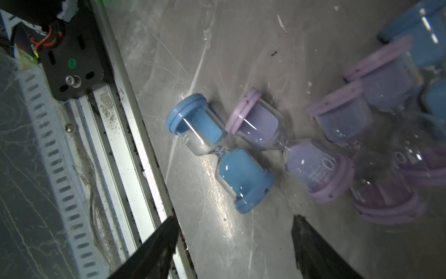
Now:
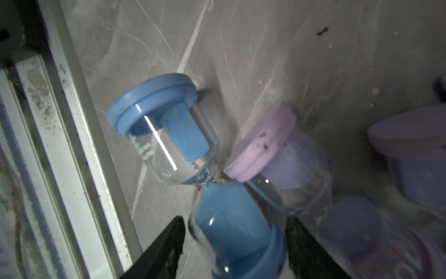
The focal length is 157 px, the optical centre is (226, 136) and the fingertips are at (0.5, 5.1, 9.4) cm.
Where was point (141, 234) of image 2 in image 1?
[172, 193]
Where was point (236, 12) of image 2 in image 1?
[223, 49]
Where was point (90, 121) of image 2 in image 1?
[138, 121]
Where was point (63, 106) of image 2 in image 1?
[121, 114]
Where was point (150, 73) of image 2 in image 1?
[175, 88]
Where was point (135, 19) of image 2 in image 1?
[165, 58]
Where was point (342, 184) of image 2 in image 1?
[298, 134]
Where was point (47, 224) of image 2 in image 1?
[109, 193]
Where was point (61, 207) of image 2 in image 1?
[119, 181]
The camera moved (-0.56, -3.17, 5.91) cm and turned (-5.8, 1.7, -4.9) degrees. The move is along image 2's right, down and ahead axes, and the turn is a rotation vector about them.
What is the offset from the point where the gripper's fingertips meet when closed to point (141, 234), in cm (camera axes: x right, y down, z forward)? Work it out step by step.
Match in image 1: (172, 193)
Lens distortion: small
Corrected for the turn = (172, 193) rotated by (5.8, -1.7, 4.9) degrees = (164, 171)
Disparity in y = 171 - 234 = -63 px
Pixels from centre = 171 - 136 = 35 px
Depth = (focal length · move down - pixels from centre · move ahead) / disparity = (157 · (-3.17) - 35 · 5.91) / (-63) = (-497.69 - 206.85) / (-63) = -704.54 / (-63) = 11.2 cm
Right of the camera ≈ -6.2 cm
Down from the camera ≈ 6.5 cm
Offset = (right, down, depth) - fingertips = (-6.2, 6.5, 11.2) - (0.5, 5.1, 9.4) = (-6.7, 1.4, 1.8) cm
Between the fingers? no
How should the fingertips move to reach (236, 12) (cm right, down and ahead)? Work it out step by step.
Match in image 1: (223, 49)
Lens distortion: small, but non-square pixels can throw off triangulation
Depth ≈ 9.4 cm
Right of the camera ≈ 0.6 cm
Down from the camera ≈ -6.9 cm
Offset = (right, down, depth) - fingertips = (0.6, -6.9, 9.4) - (0.5, 5.1, 9.4) = (0.1, -12.0, 0.0) cm
Between the fingers? no
